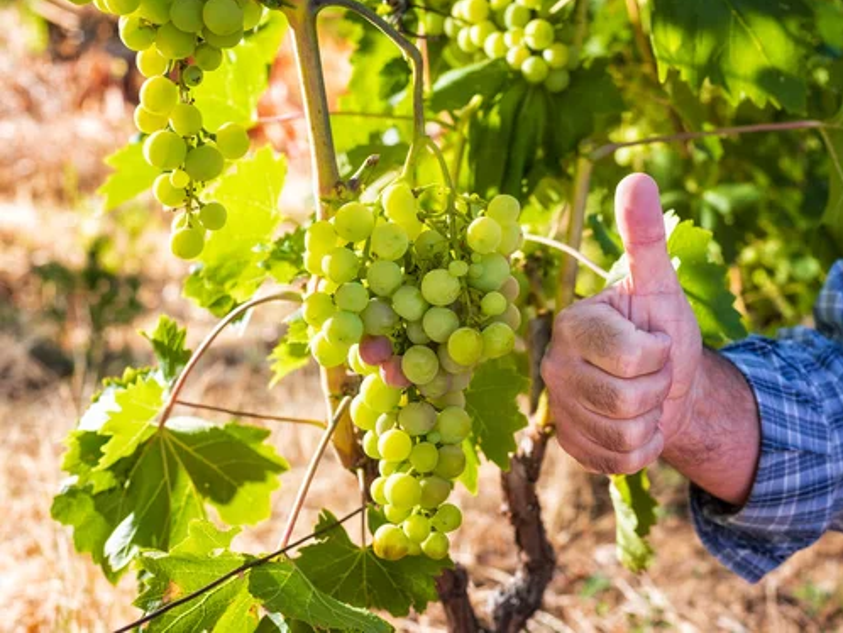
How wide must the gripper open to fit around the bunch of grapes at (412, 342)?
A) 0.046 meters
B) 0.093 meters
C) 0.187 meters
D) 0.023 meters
B
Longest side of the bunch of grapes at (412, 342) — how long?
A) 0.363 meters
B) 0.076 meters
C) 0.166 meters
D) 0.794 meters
C
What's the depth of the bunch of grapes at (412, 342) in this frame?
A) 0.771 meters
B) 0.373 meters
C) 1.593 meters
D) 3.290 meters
A
